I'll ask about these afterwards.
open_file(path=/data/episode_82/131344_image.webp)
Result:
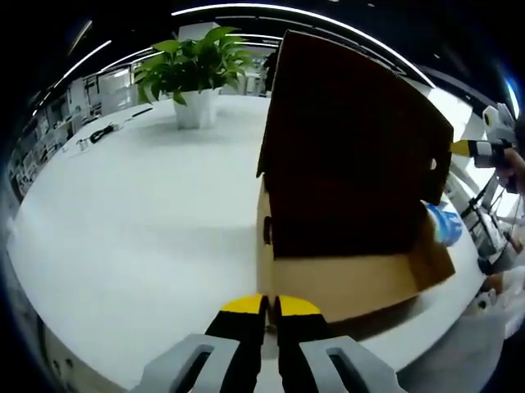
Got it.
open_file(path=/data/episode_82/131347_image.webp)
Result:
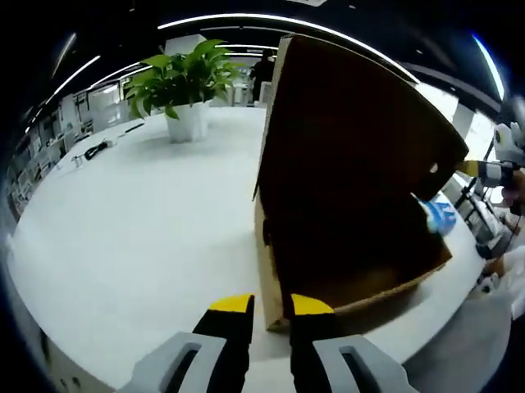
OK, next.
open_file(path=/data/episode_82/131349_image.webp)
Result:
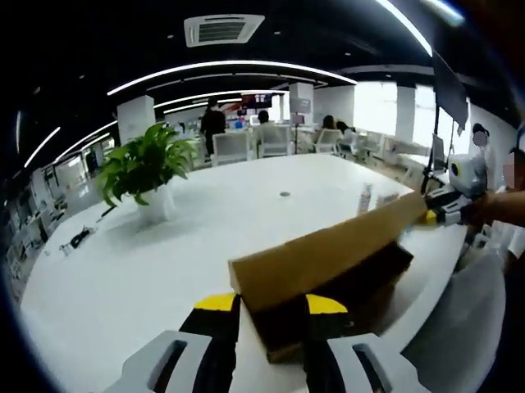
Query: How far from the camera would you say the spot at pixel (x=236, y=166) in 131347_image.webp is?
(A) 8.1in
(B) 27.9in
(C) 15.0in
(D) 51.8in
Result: C
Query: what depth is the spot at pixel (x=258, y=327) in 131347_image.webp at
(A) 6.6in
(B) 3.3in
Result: A
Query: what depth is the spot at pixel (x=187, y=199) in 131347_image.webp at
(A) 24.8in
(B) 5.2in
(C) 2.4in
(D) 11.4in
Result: D
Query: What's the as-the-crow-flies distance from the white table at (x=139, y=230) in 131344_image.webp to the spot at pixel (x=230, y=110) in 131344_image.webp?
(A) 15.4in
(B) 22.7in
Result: B
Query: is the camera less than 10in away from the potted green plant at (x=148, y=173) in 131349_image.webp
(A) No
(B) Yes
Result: A
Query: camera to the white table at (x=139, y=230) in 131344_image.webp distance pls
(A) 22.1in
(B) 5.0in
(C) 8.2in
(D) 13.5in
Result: C
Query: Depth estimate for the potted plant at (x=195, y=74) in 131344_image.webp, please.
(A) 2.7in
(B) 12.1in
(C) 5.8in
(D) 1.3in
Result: B
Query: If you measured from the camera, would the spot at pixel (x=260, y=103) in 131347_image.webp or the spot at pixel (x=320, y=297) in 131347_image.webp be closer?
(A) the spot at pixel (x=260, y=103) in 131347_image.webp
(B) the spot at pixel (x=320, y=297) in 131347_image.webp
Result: B
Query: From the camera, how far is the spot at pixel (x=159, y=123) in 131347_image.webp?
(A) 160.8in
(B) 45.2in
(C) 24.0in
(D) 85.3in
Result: C
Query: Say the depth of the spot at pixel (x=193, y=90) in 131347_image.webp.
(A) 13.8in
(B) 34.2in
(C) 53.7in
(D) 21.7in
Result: A
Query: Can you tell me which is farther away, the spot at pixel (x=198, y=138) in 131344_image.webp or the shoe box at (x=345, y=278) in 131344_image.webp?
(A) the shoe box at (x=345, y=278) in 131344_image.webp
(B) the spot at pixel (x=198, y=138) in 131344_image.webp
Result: B
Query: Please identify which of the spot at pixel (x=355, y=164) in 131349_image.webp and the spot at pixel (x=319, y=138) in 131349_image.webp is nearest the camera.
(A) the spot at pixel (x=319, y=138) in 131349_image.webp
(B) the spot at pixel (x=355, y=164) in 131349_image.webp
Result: B
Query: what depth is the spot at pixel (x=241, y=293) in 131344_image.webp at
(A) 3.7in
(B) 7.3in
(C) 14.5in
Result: B
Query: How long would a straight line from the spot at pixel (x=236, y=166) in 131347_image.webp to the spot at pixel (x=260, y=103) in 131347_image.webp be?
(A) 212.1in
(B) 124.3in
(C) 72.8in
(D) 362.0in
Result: C
